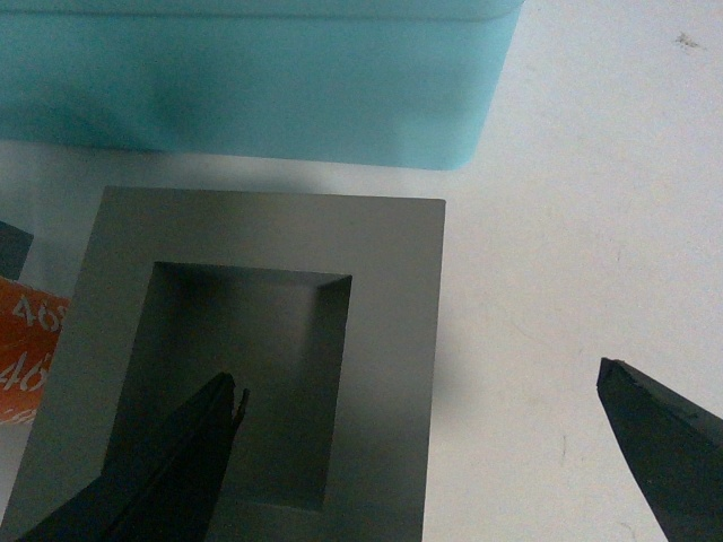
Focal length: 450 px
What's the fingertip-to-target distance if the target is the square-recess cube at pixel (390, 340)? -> From the fingertips, the distance to the square-recess cube at pixel (390, 340) comes to 0.8 centimetres.
